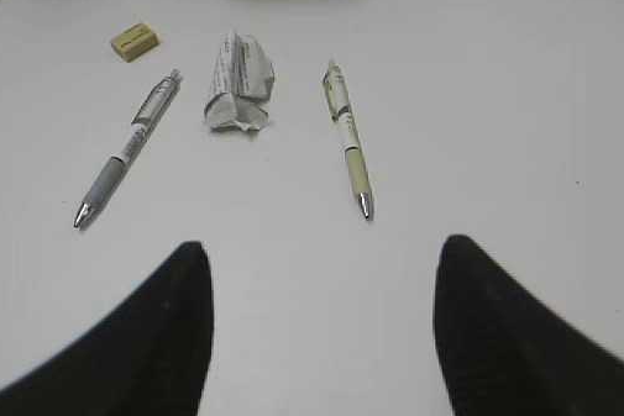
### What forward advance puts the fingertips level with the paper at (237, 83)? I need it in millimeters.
around 322 millimeters

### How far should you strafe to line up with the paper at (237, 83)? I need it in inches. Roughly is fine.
2 inches left

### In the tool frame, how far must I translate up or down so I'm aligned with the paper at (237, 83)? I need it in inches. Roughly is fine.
2 inches down

